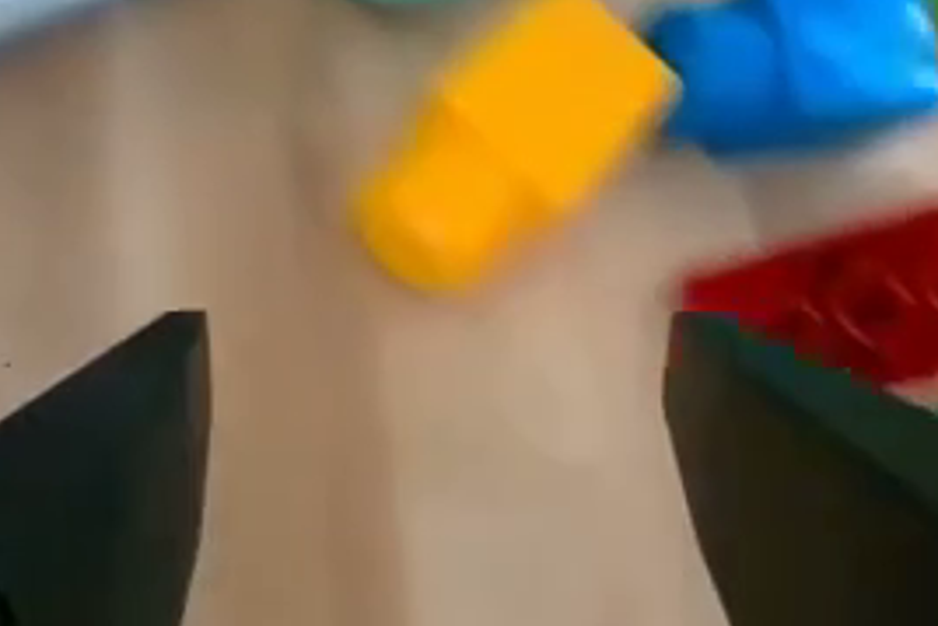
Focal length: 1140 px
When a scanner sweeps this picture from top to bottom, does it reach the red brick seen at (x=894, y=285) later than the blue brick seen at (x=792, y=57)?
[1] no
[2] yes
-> 2
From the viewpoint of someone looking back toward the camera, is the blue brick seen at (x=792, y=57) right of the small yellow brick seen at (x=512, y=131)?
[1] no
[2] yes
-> 1
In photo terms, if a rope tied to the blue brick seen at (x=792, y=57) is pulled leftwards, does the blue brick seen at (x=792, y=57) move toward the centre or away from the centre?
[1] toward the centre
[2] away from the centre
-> 1
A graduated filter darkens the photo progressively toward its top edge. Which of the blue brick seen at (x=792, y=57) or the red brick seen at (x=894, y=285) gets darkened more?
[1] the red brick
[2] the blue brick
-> 2
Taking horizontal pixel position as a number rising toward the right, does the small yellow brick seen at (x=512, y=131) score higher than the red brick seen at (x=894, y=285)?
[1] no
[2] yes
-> 1
